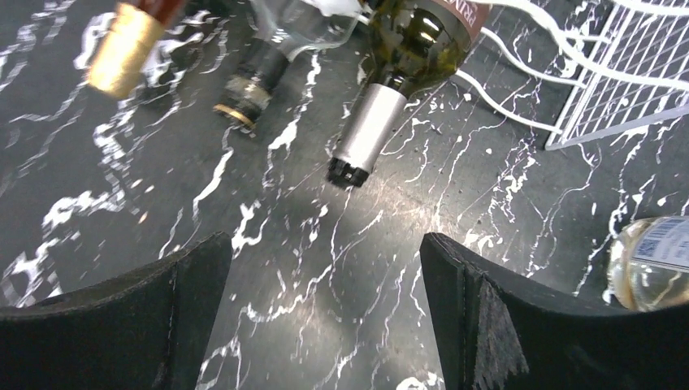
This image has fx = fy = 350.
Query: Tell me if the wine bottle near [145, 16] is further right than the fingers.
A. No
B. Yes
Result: A
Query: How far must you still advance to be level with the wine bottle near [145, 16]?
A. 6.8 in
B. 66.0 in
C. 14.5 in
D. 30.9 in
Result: A
